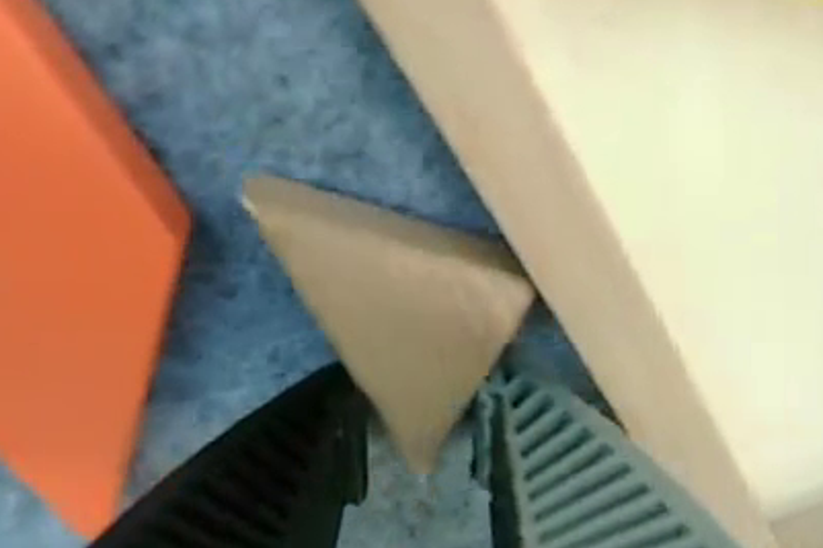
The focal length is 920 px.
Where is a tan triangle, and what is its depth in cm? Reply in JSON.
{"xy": [390, 302], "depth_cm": 10.4}
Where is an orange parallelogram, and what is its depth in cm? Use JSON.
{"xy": [35, 235], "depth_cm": 9.5}
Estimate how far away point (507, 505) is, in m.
0.097
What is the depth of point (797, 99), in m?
0.096
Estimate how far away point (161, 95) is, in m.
0.096
